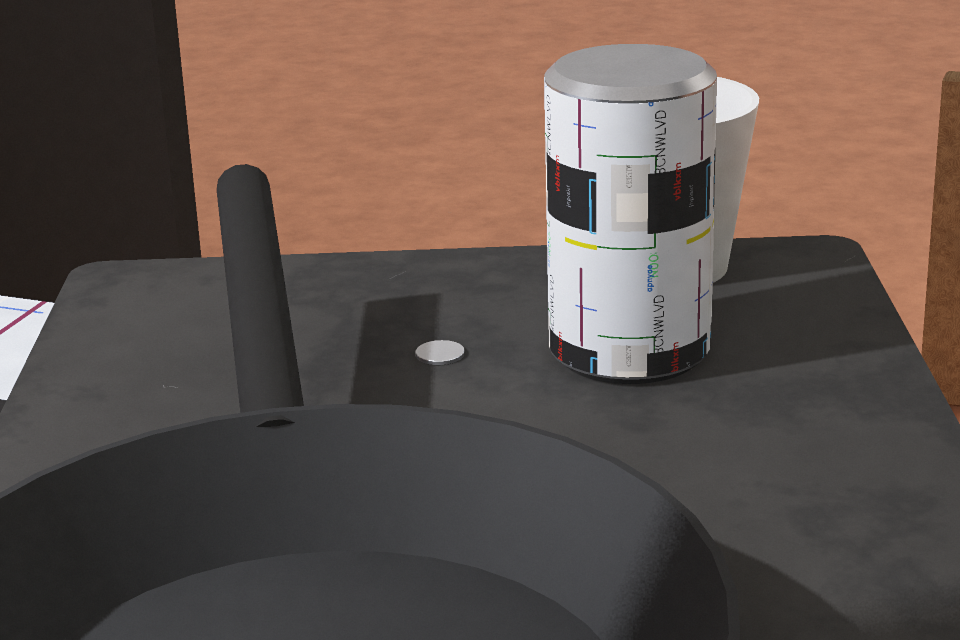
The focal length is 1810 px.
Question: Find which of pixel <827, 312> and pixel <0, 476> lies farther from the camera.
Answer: Pixel <827, 312>.

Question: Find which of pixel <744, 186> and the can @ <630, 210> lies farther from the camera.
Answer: Pixel <744, 186>.

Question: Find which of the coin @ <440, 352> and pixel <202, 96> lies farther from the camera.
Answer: Pixel <202, 96>.

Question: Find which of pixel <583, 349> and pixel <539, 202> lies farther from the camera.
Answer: Pixel <539, 202>.

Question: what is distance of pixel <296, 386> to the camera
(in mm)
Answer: About 626mm.

